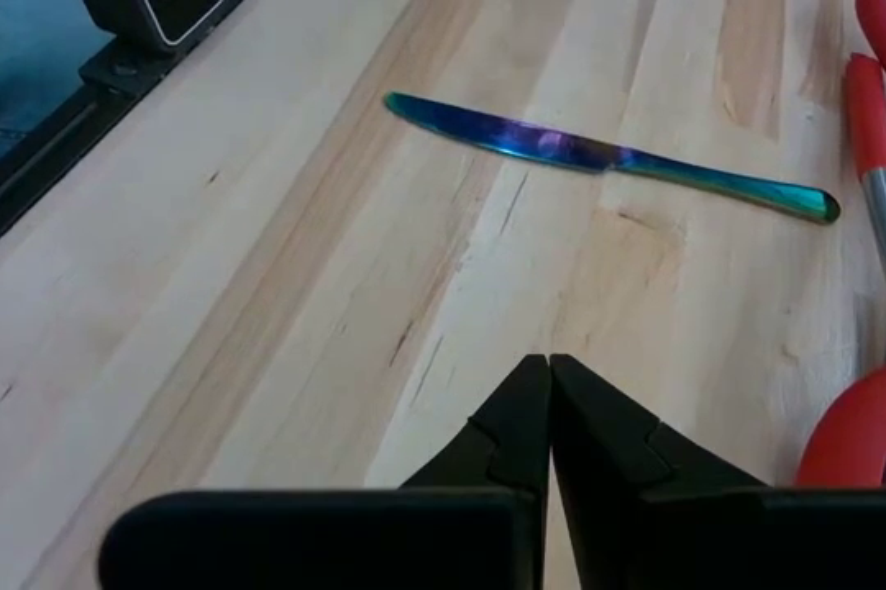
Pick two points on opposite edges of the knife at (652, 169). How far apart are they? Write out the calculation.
True span ≈ 22.9 cm
Edges: (390, 109), (839, 212)
Span in pixels = √((839 - 390)² + (212 - 109)²) = 461 px
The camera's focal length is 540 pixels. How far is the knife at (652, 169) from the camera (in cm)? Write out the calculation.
Depth = focal length · true span / span in pixels = 540 · 22.9 / 461 = 26.8 cm
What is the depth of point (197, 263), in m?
0.182
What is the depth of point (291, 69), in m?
0.232
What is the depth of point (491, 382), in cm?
19.0
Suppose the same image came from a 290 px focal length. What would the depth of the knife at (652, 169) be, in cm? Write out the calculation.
Depth = focal length · true span / span in pixels = 290 · 22.9 / 461 = 14.4 cm
